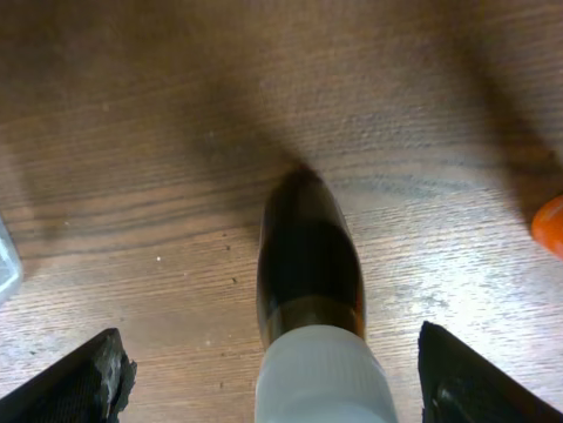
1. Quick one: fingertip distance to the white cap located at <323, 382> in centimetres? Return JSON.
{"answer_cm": 2.5}
